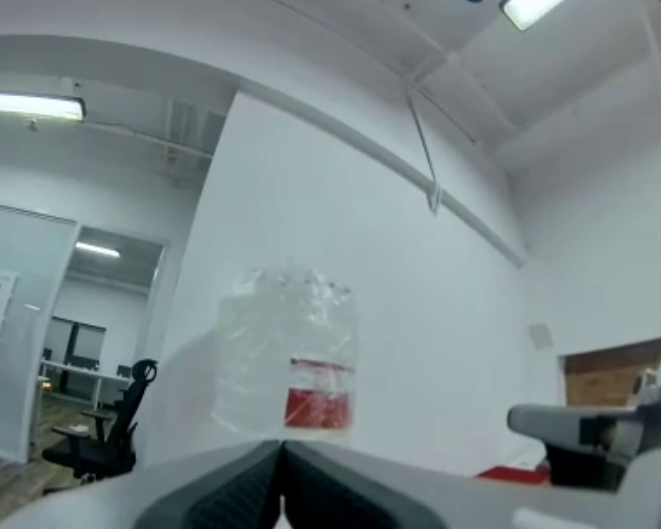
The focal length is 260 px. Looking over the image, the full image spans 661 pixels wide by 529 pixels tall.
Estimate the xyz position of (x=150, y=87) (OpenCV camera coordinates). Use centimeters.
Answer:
(-65.1, -73.0, 79.8)

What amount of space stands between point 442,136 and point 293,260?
5.213 ft

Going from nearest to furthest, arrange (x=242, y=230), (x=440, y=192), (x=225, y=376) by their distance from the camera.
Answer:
(x=225, y=376) < (x=242, y=230) < (x=440, y=192)

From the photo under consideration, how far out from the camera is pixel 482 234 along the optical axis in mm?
1670

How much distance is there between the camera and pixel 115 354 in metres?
3.304

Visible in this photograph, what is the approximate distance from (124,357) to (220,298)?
4.514m

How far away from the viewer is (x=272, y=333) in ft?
1.180

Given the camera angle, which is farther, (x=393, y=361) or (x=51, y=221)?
(x=51, y=221)

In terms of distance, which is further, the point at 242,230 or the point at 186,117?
the point at 186,117

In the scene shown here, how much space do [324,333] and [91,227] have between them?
2.716 metres

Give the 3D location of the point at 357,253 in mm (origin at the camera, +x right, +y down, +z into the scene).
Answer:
(90, -38, 895)

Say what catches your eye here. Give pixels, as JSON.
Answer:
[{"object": "strip light", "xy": [32, 105]}]

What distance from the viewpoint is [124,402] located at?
113.6 cm

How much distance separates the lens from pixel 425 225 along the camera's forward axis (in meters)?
1.232

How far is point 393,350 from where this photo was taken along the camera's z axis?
84.8cm

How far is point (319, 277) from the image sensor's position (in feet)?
1.374

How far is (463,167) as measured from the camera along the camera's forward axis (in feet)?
5.731

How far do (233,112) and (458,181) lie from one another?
1320mm
